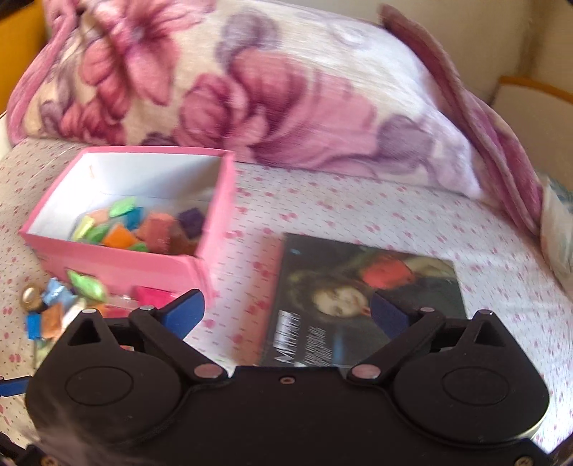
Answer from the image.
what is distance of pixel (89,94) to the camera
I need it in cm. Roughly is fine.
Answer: 45 cm
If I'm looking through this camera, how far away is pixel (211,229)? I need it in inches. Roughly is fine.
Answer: 11 in
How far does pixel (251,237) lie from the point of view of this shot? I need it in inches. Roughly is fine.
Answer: 16 in
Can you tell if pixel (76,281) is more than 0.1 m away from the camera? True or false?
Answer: True
